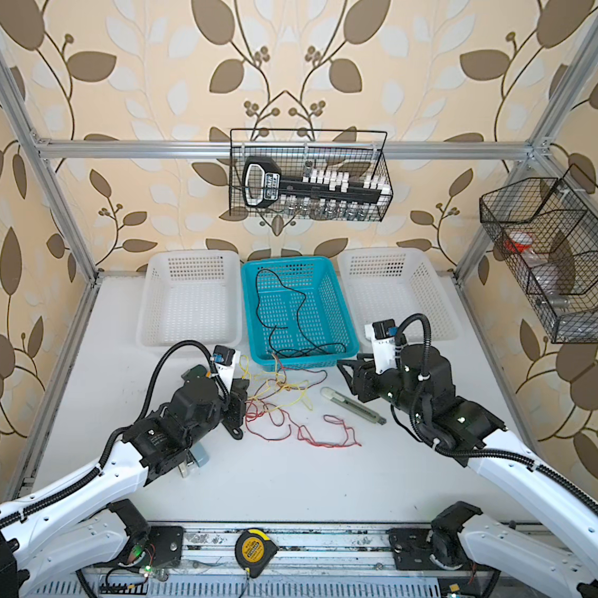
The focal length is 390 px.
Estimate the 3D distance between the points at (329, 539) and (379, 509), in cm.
12.4
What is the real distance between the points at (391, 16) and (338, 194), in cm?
33.5
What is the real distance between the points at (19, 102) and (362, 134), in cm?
77.7
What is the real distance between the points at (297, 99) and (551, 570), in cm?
92.9
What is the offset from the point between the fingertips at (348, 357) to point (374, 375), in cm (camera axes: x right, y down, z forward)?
2.2, 2.0, -10.0
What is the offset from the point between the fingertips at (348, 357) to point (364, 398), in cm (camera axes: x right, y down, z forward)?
0.7, 6.2, -9.1
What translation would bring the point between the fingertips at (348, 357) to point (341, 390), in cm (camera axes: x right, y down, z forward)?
2.8, 10.2, 18.2
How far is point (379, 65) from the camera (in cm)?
80.6
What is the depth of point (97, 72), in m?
0.824
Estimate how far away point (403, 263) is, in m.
1.166
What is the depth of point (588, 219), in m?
0.754
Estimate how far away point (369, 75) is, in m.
0.822
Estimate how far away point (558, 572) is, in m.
0.495
